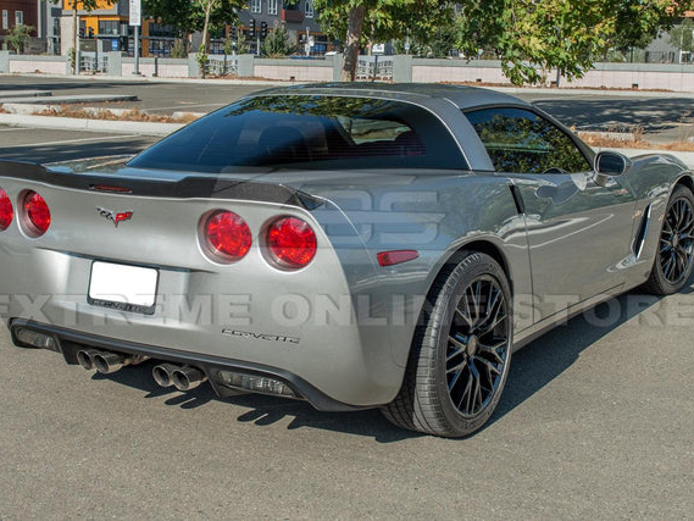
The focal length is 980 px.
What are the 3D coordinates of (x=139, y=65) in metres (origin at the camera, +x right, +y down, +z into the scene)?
(-13.31, -12.53, 62.50)

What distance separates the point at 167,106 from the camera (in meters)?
28.9

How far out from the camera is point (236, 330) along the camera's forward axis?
3528 millimetres

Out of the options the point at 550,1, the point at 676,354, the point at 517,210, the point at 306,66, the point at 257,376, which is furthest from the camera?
the point at 306,66

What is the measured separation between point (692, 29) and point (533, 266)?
67021 mm

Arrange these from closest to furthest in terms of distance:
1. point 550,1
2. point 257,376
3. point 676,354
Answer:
point 257,376 < point 676,354 < point 550,1

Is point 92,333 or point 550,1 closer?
point 92,333

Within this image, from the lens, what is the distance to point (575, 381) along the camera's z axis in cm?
482

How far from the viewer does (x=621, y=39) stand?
21.9 m

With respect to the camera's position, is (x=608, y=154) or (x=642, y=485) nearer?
(x=642, y=485)

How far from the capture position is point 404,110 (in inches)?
180

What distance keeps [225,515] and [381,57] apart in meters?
52.7

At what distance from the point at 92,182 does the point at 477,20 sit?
53.0 ft

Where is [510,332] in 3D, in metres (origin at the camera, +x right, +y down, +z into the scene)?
(0.73, 0.32, 4.35)

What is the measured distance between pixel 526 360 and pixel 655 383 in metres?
0.66

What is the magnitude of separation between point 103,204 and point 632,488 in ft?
7.37

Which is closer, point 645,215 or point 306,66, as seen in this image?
point 645,215

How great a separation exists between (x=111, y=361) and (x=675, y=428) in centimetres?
238

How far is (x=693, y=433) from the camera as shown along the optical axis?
414cm

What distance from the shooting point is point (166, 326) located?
360 cm

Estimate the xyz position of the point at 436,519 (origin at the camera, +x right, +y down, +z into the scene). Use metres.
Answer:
(0.30, 0.87, 3.29)

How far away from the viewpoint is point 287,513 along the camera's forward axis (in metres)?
3.31

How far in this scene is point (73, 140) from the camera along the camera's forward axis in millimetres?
17922
